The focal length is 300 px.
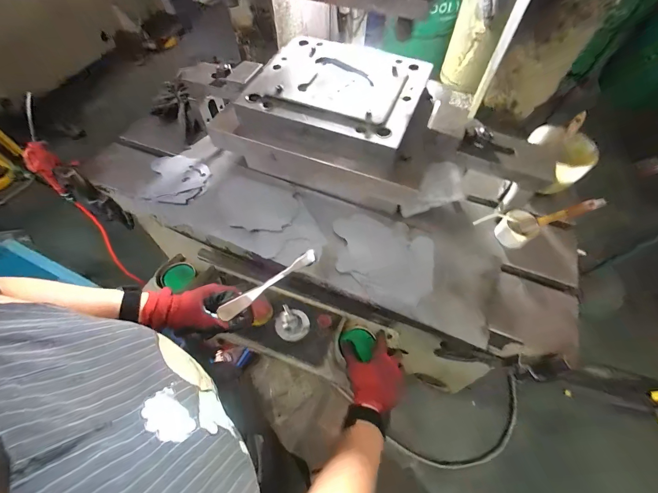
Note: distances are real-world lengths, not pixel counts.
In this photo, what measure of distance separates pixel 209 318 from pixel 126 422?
21.2 cm

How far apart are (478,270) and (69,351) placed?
0.613 m

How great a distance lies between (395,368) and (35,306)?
462 millimetres

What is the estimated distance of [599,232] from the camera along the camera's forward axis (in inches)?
79.17

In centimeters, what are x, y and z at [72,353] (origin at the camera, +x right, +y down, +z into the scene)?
(-20.0, 8.3, 23.1)

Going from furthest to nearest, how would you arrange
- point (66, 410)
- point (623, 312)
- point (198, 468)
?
point (623, 312) > point (198, 468) > point (66, 410)

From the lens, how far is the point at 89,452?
18.6 centimetres

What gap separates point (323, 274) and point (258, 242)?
0.500 feet

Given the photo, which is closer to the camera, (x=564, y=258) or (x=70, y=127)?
(x=564, y=258)

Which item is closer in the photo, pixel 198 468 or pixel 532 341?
pixel 198 468

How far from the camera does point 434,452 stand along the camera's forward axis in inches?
48.58

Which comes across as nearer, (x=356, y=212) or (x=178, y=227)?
(x=356, y=212)

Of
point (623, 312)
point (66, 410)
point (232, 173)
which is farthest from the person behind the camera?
point (623, 312)

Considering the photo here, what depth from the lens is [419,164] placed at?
0.601m

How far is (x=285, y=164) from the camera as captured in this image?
2.075ft

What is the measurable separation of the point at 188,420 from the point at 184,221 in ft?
1.945

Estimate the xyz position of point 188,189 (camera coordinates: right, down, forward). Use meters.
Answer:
(-0.333, -0.135, 0.701)

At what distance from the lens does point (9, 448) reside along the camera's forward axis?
156 mm

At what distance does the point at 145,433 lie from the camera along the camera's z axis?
0.721 ft

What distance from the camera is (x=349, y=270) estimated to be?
0.599m

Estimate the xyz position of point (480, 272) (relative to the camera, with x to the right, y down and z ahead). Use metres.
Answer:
(0.298, 0.052, 0.584)

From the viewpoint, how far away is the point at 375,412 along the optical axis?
431 mm

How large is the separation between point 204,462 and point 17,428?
0.382ft
